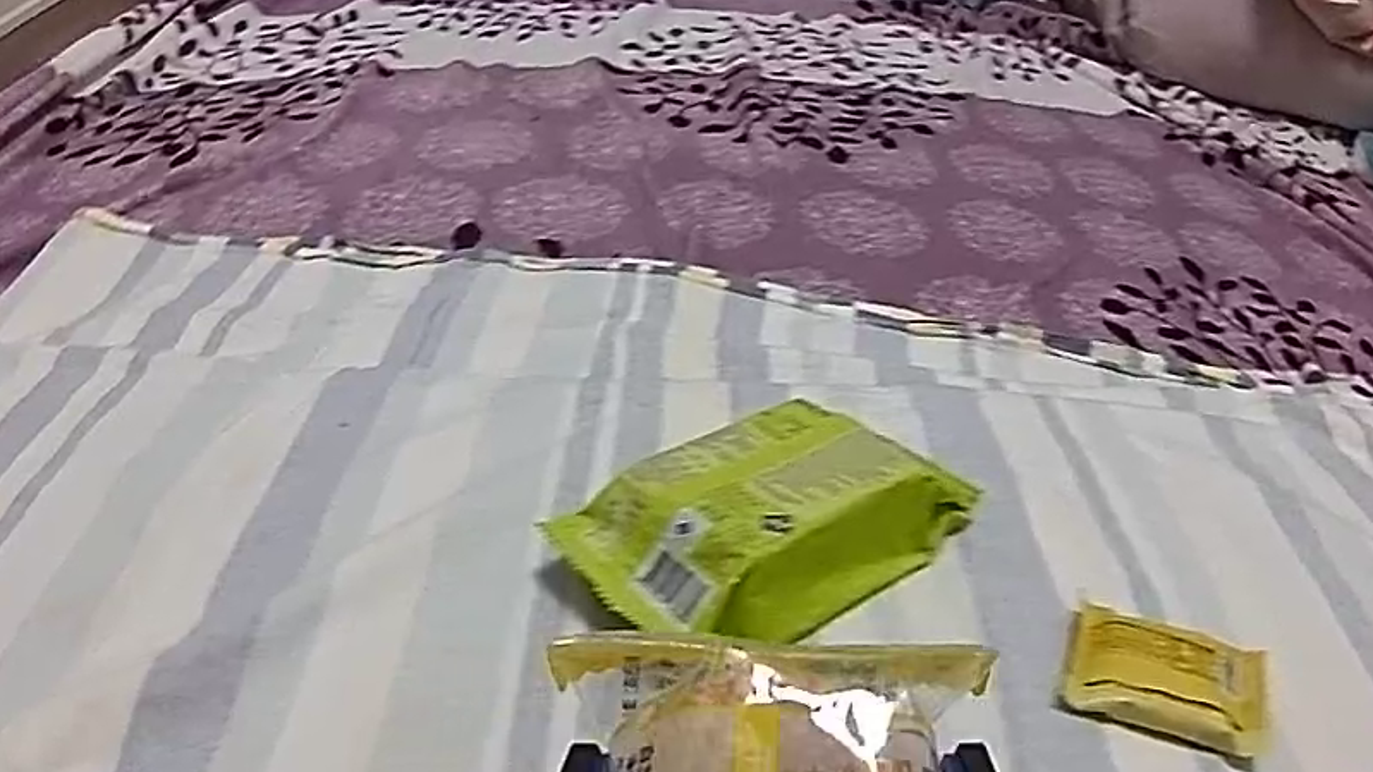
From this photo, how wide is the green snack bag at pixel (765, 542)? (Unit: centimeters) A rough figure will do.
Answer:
8
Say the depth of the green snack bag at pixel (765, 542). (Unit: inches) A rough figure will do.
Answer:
13
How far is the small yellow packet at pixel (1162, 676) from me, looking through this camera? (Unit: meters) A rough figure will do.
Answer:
0.34
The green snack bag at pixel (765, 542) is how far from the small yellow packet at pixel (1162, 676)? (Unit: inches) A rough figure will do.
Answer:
6
